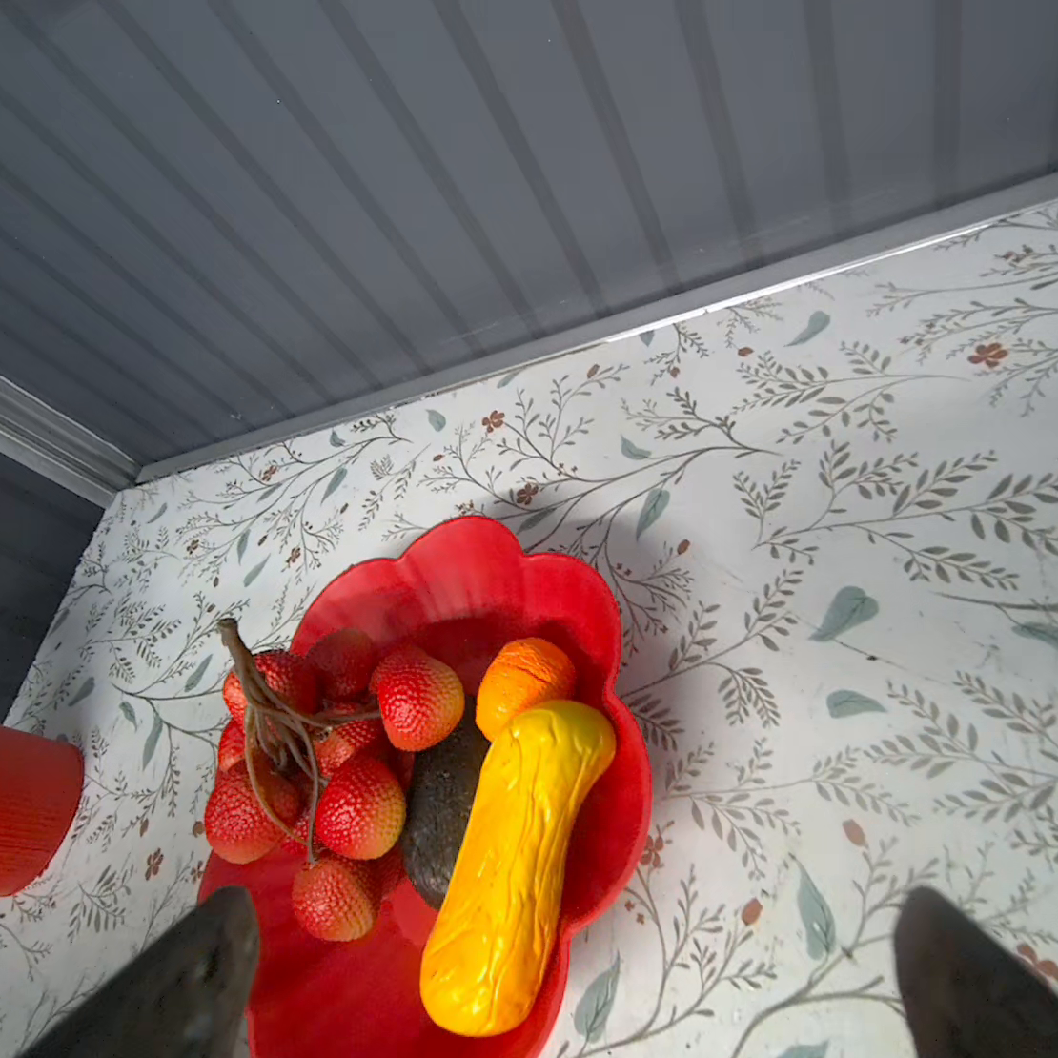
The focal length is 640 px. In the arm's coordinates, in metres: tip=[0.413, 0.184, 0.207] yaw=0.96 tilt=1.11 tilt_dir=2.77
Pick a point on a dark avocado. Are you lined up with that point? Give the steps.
Dark avocado: pixel (441, 811)
Going straight down, the gripper lands at: (798, 978)
Offset right in the picture ~ -0.133 m
Offset up in the picture ~ 0.061 m
Picture right, in the arm's axes = (cos(yaw), sin(yaw)) = (cos(0.96), sin(0.96)) = (0.574, 0.819)
Picture up, in the arm's axes = (-sin(yaw), cos(yaw)) = (-0.819, 0.574)
Move = offset right * picture right + offset up * picture up = -0.133 * (0.574, 0.819) + 0.061 * (-0.819, 0.574) = (-0.126, -0.074) m
Goal = tip + move = (0.413, 0.184) + (-0.126, -0.074) = (0.287, 0.110) m
Length of the move = sqrt((-0.126)**2 + (-0.074)**2) = 0.146 m
Lined up (within 0.02 m)? 0.146 >= 0.02, so no
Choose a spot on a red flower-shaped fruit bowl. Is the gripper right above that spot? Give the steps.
Red flower-shaped fruit bowl: pixel (349, 1021)
Going straight down, the gripper lands at: (798, 978)
Offset right in the picture ~ -0.195 m
Offset up in the picture ~ -0.011 m
Picture right, in the arm's axes = (cos(yaw), sin(yaw)) = (cos(0.96), sin(0.96)) = (0.574, 0.819)
Picture up, in the arm's axes = (-sin(yaw), cos(yaw)) = (-0.819, 0.574)
Move = offset right * picture right + offset up * picture up = -0.195 * (0.574, 0.819) + (-0.011) * (-0.819, 0.574) = (-0.103, -0.166) m
Goal = tip + move = (0.413, 0.184) + (-0.103, -0.166) = (0.310, 0.018) m
Length of the move = sqrt((-0.103)**2 + (-0.166)**2) = 0.195 m
Lined up (within 0.02 m)? 0.195 >= 0.02, so no
